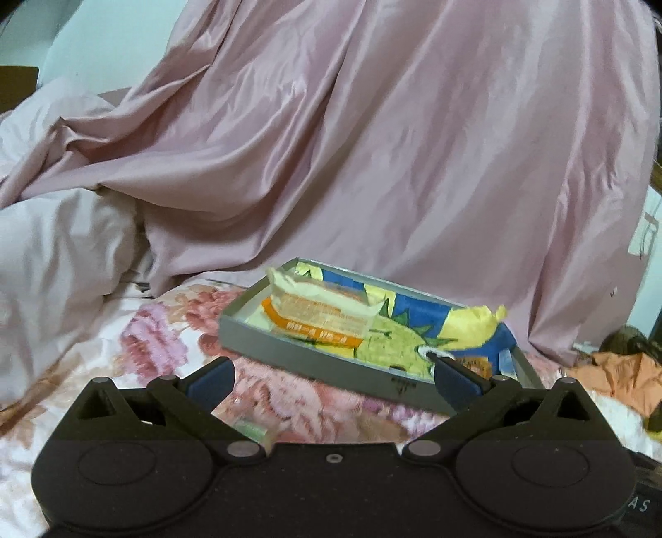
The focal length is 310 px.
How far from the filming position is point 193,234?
0.414 metres

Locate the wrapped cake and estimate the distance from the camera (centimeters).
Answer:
(318, 317), 31.6 centimeters

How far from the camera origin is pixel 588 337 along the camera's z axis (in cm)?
58.2

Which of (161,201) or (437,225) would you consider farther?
(437,225)

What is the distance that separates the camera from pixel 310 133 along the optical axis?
0.464 m

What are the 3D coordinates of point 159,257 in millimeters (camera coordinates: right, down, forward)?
(-245, -38, 381)

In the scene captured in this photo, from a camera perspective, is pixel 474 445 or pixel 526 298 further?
pixel 526 298

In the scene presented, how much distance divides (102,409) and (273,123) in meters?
0.390

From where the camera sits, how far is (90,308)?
0.306 metres

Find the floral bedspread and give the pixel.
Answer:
(165, 343)

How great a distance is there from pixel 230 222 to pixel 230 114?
0.165m

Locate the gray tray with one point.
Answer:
(305, 358)

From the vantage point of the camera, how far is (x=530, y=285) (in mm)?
540

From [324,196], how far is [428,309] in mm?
247

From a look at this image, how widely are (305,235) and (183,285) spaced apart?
0.214 metres

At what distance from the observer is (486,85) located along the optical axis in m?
0.363

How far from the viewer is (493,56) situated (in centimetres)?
34.0

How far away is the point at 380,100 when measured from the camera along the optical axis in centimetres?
44.9

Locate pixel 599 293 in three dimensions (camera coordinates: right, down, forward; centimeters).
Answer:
(55.6, 1.8, 47.0)

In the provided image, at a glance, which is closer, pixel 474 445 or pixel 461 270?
pixel 474 445
